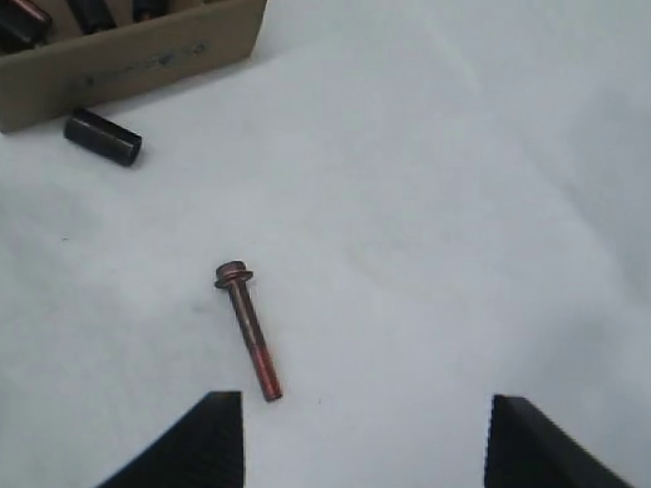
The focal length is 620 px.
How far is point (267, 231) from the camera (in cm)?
34.8
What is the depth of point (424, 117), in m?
0.427
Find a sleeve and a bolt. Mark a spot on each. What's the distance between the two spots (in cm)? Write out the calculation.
Sleeve: at (103, 136), depth ~ 31.5 cm
Bolt: at (248, 330), depth ~ 31.1 cm
Difference across the image ~ 12.3 cm
Depth difference = 31.5 - 31.1 = 0.4 cm
Straight-line distance = sqrt(difference across the image**2 + depth difference**2) = sqrt(12.3**2 + 0.4**2) = 12.3 cm
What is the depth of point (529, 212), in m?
0.431
